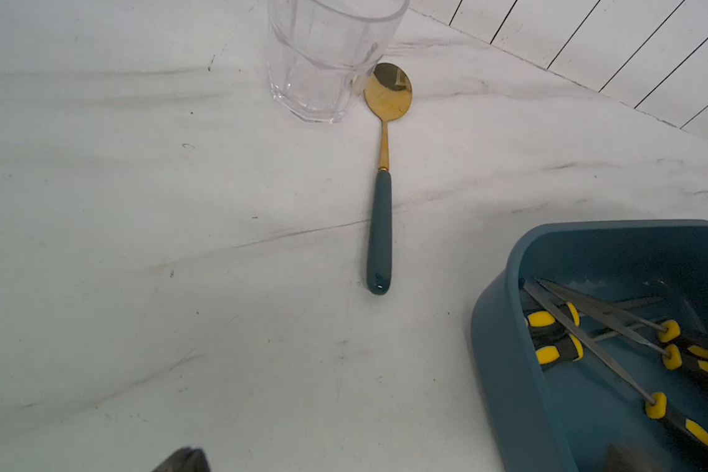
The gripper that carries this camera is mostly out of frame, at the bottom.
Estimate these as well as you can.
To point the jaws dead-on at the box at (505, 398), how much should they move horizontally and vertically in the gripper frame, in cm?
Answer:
right by 6 cm / down by 9 cm
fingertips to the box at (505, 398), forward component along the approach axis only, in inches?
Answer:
4 in
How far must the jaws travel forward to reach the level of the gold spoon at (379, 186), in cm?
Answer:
20 cm
